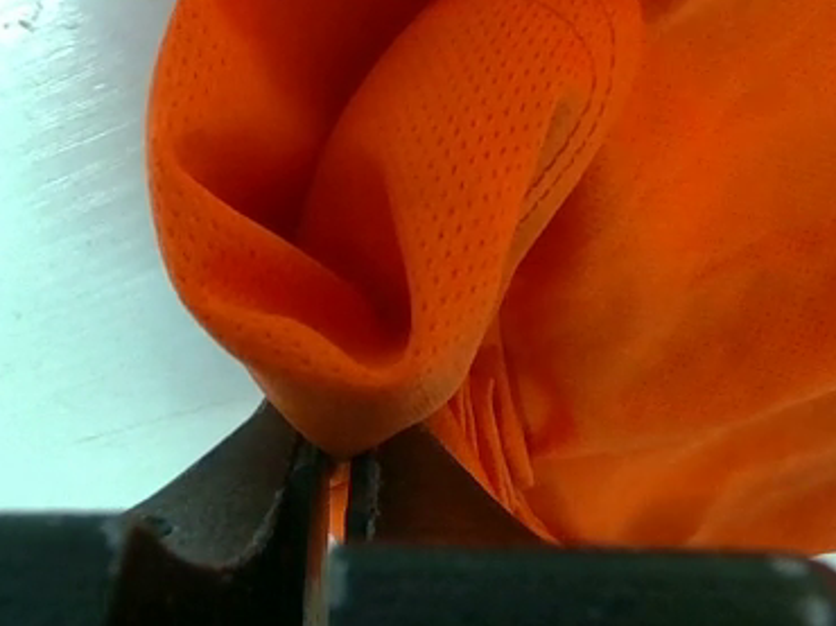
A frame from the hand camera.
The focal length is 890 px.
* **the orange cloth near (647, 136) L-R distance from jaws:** 44mm to the right
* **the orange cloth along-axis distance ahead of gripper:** 17mm
